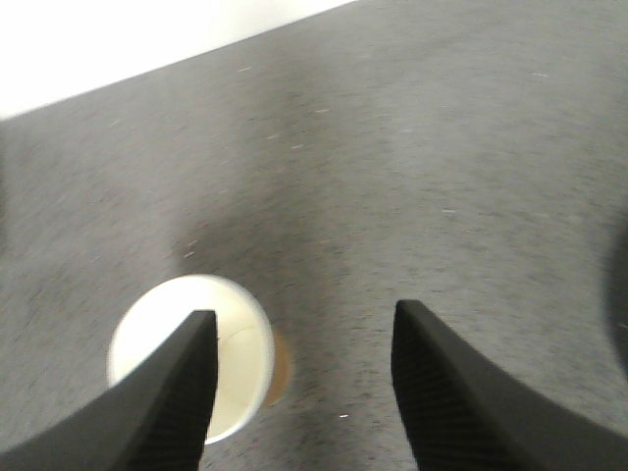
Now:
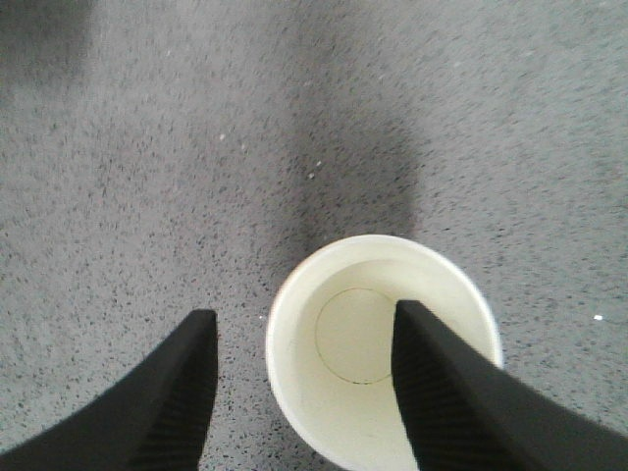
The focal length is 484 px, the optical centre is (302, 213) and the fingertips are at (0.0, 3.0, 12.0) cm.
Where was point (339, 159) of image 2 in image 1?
[206, 235]
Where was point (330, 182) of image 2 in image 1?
[204, 254]
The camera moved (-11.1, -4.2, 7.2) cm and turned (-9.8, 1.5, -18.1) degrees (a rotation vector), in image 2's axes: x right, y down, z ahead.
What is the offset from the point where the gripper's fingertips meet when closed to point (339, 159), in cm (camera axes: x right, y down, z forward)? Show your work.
Match in image 1: (206, 235)
Lens distortion: small
With the camera's turn undone = (206, 235) rotated by (9.8, -1.5, 18.1) degrees = (203, 119)
Disparity in x = 203 - 339 = -136 px
Pixels from centre = 203 - 302 = -99 px
Depth = (focal length * move right - pixels from centre * move ahead) / disparity = (484 * (-11.1) - (-99) * 7.2) / (-136) = (-5372.4 - (-712.8)) / (-136) = -4659.6 / (-136) = 34.3 cm
Right of the camera = (x - centre x) * depth / focal length = (339 - 302) * 34.3 / 484 = 2.6 cm
Down from the camera = (y - centre y) * depth / focal length = (159 - 213) * 34.3 / 484 = -3.8 cm
Offset = (right, down, depth) - fingertips = (2.6, -3.8, 34.3) - (0.0, 3.0, 12.0) = (2.6, -6.8, 22.3) cm
Between the fingers? no
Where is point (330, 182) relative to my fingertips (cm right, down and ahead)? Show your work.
Match in image 1: (204, 254)
Lens distortion: small
With the camera's turn undone = (204, 254) rotated by (9.8, -1.5, 18.1) degrees = (195, 137)
Disparity in x = 195 - 330 = -135 px
Pixels from centre = 195 - 302 = -107 px
Depth = (focal length * move right - pixels from centre * move ahead) / disparity = (484 * (-11.1) - (-107) * 7.2) / (-135) = (-5372.4 - (-770.4)) / (-135) = -4602 / (-135) = 34.1 cm
Right of the camera = (x - centre x) * depth / focal length = (330 - 302) * 34.1 / 484 = 2.0 cm
Down from the camera = (y - centre y) * depth / focal length = (182 - 213) * 34.1 / 484 = -2.2 cm
Offset = (right, down, depth) - fingertips = (2.0, -2.2, 34.1) - (0.0, 3.0, 12.0) = (2.0, -5.2, 22.1) cm
Between the fingers? no
